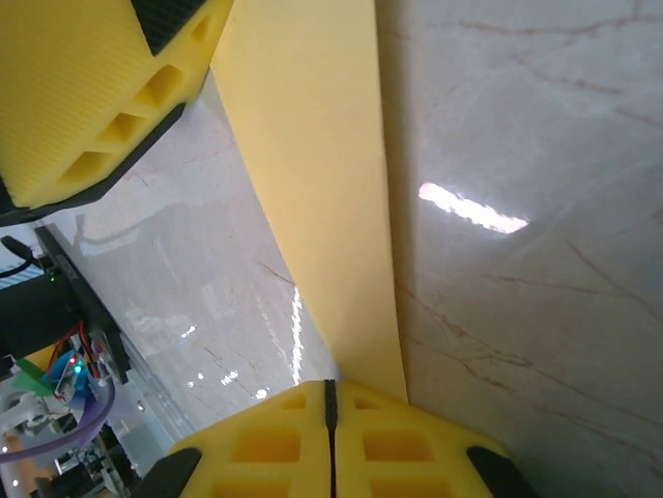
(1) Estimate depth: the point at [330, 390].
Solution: 8.4 centimeters or so.
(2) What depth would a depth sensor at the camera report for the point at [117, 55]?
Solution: Its depth is about 6.6 centimeters.
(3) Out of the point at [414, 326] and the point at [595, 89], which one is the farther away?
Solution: The point at [414, 326] is the more distant one.
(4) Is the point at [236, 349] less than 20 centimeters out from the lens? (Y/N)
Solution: Y.
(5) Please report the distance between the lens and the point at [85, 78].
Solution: Roughly 6.7 centimeters from the viewpoint.
